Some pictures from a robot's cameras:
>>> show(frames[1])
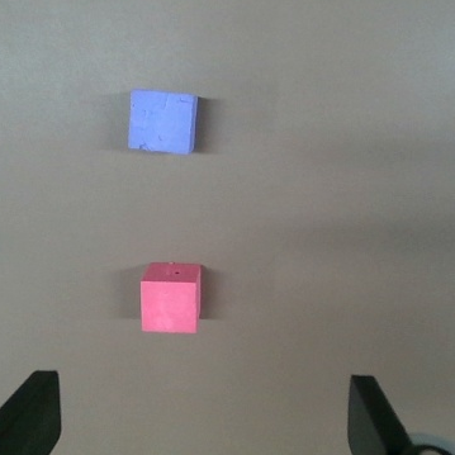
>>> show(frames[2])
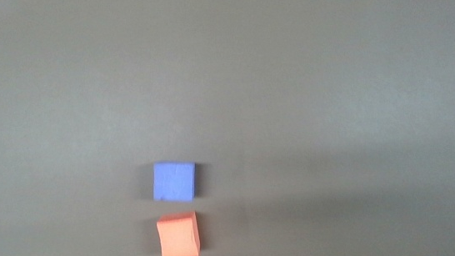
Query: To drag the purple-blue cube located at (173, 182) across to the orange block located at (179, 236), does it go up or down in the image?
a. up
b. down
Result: b
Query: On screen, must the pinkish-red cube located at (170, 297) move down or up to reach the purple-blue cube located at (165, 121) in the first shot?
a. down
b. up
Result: b
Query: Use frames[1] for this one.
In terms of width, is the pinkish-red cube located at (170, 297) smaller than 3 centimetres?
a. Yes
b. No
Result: b
